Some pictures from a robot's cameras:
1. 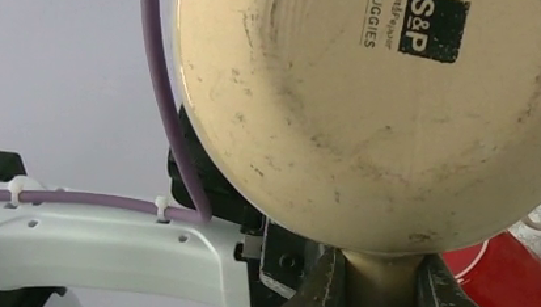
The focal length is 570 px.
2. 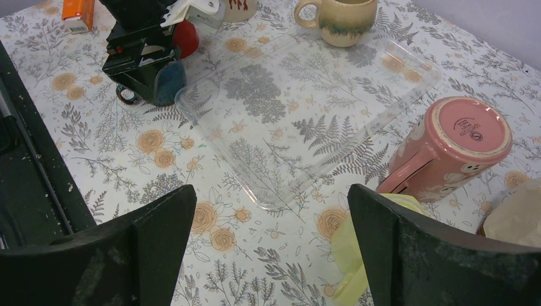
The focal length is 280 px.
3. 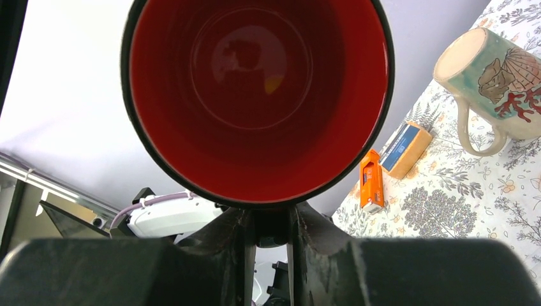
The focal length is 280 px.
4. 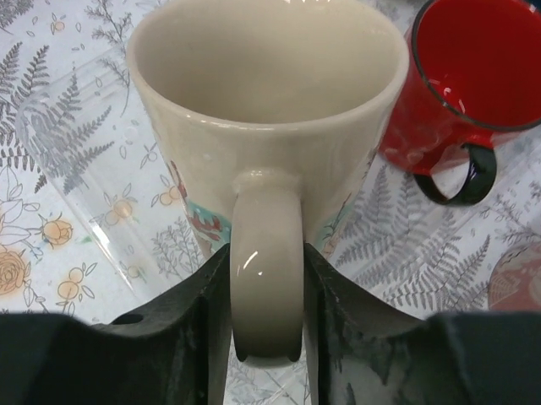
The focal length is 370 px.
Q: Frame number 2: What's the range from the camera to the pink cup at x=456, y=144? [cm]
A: Around 27.1 cm.
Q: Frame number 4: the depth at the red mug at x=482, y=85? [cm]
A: Around 24.0 cm.
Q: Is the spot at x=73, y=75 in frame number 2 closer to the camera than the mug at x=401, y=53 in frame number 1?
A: No.
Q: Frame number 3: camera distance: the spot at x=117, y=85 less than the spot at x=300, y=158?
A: No.
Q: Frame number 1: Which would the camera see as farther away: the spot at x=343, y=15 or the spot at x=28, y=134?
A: The spot at x=28, y=134.
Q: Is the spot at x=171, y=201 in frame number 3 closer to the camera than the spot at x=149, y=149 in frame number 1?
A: Yes.
